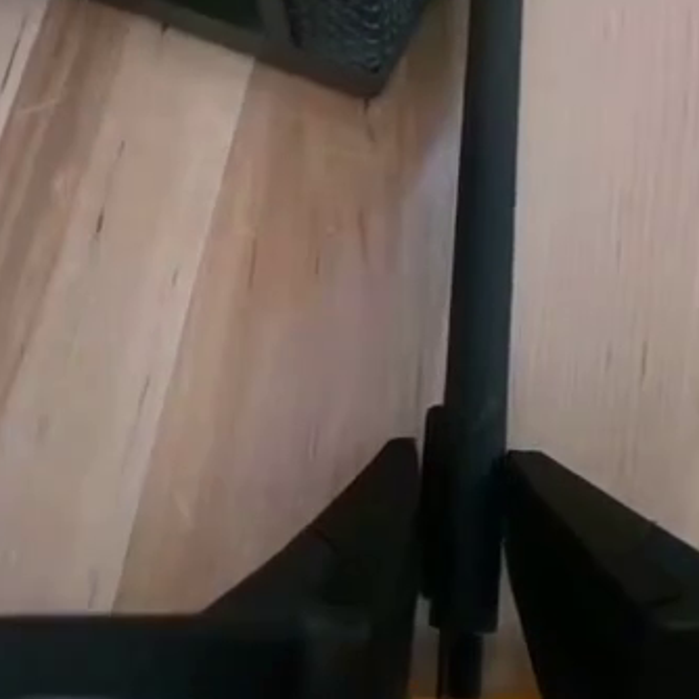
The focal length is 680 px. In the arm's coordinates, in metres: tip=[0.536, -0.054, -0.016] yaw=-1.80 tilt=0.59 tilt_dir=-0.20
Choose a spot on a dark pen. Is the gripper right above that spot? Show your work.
Dark pen: pixel (478, 245)
Where the gripper would land: (468, 466)
Error right in the picture ≈ 0.000 m
Error up in the picture ≈ 0.026 m
Picture right, in the arm's axes = (cos(yaw), sin(yaw)) = (cos(-1.80), sin(-1.80)) = (-0.227, -0.974)
Picture up, in the arm's axes = (-sin(yaw), cos(yaw)) = (0.974, -0.227)
Move = error right × picture right + error up × picture up = 0.000 × (-0.227, -0.974) + 0.026 × (0.974, -0.227) = (0.025, -0.006) m
New position = tip + move = (0.536, -0.054) + (0.025, -0.006) = (0.561, -0.060) m
Distance to move = √(0.025² + (-0.006)²) = 0.026 m
Lined up (within 0.02 m)? 0.026 ≥ 0.02, so no
